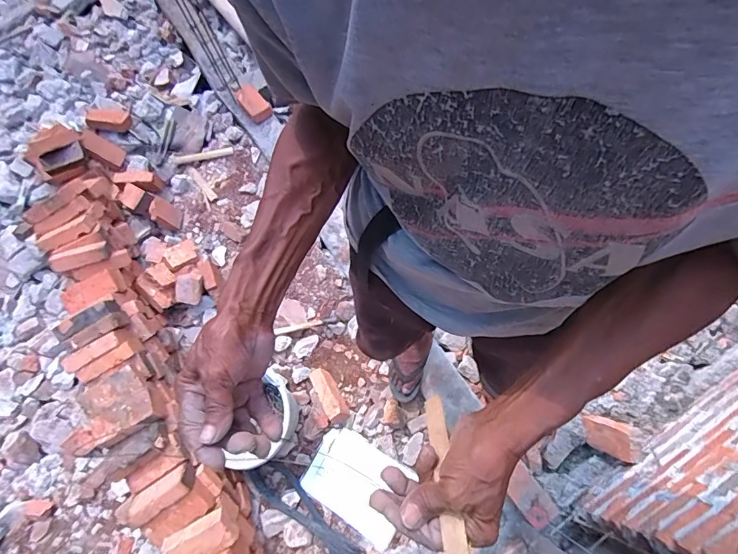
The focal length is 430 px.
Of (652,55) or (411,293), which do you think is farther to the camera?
(411,293)

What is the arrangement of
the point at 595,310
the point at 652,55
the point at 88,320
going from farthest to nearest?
the point at 88,320, the point at 595,310, the point at 652,55

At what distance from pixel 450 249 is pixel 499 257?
41mm

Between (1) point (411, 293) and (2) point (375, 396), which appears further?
(2) point (375, 396)

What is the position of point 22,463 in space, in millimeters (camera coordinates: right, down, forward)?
(-1058, 569, 1316)

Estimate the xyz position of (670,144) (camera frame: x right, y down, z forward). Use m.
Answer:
(0.134, -0.059, 0.191)

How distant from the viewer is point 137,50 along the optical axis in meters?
1.850

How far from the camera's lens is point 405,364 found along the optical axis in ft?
4.201

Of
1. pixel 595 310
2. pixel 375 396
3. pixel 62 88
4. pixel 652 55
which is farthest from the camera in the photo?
pixel 62 88

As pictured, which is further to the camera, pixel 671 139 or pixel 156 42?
pixel 156 42

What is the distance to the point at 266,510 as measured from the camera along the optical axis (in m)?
1.239

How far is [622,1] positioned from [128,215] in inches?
70.37

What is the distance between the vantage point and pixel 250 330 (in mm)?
406

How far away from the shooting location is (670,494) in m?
0.854

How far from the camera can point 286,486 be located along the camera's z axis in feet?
4.149

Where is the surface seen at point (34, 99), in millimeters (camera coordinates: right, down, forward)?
(-1374, -729, 1769)

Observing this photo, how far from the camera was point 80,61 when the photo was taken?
1.827 m

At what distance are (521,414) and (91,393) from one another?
113.2 cm

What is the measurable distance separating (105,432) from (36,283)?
0.842 m

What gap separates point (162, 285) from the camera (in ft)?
4.608

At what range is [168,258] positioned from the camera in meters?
1.465

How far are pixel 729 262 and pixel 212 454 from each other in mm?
447

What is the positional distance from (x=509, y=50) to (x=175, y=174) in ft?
5.579
